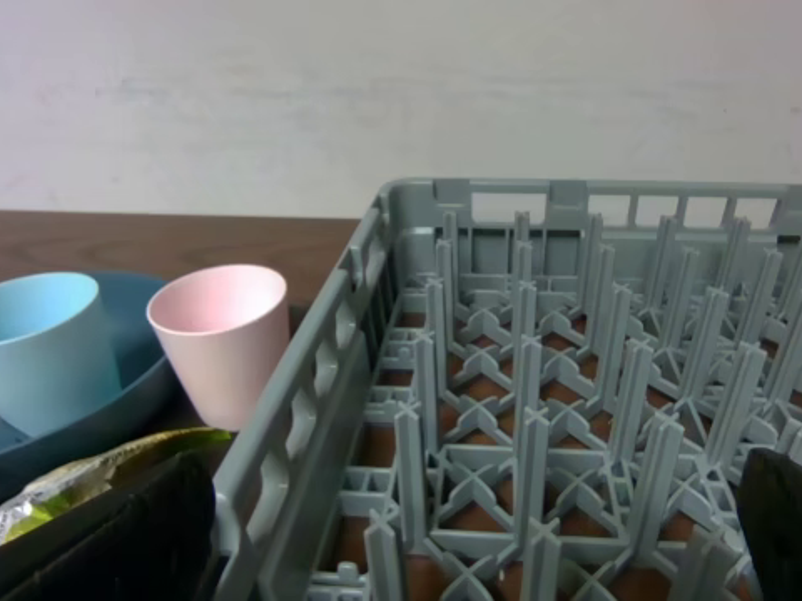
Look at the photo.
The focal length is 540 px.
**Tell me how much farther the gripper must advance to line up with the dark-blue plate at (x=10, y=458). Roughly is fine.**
130 millimeters

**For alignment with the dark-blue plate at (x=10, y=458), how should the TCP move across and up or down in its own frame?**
left 220 millimeters and down 107 millimeters

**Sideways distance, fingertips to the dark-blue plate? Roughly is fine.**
left 220 millimeters

